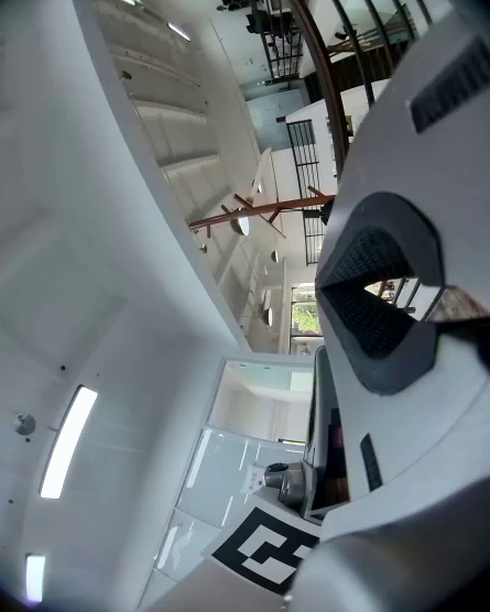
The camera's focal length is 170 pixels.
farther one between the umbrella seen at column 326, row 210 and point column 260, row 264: Point column 260, row 264
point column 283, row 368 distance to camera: 7 feet
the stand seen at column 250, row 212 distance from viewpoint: 2 feet
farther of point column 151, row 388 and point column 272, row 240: Point column 272, row 240
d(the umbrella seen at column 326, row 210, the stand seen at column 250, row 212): 1 foot
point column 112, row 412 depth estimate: 6 feet
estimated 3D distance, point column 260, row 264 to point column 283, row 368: 17 feet
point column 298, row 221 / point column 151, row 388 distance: 23 feet
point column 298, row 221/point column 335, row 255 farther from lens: Point column 298, row 221
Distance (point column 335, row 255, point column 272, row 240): 23 feet
